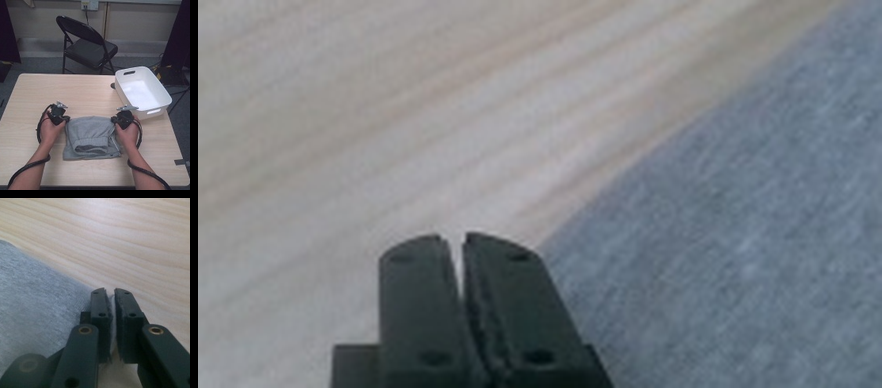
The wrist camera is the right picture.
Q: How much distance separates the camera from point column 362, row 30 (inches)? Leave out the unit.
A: 5
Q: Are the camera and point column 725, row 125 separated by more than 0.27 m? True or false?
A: False
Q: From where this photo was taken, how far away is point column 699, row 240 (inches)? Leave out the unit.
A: 4
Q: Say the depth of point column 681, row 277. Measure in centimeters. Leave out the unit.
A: 10
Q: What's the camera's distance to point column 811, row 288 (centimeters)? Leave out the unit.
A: 11
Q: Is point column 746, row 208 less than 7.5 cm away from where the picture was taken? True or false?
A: False
